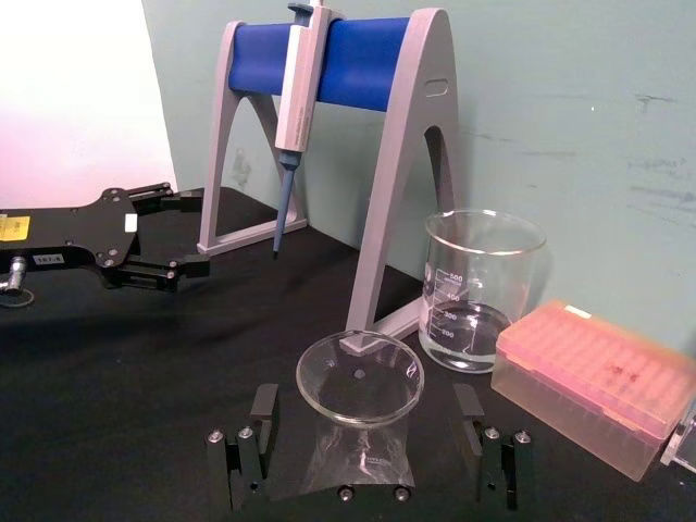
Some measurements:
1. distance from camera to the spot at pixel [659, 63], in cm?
roughly 27.8 centimeters
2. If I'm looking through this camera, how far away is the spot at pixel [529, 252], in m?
roughly 0.310 meters
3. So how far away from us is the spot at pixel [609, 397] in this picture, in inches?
roughly 10.7 inches
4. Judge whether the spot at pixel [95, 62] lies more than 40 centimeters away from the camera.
yes
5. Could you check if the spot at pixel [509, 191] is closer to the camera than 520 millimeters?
yes
